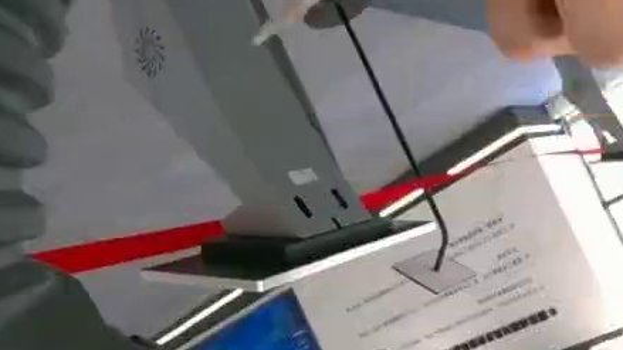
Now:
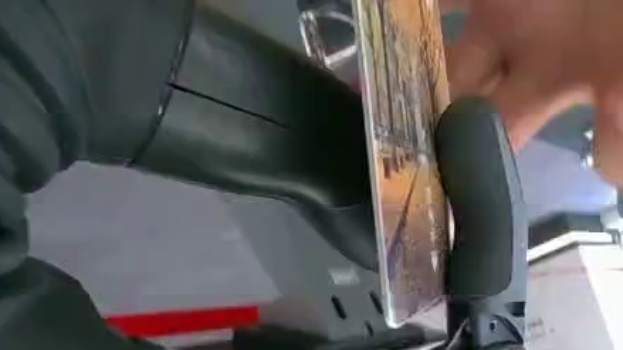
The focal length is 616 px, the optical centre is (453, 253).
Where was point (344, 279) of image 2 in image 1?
[304, 180]
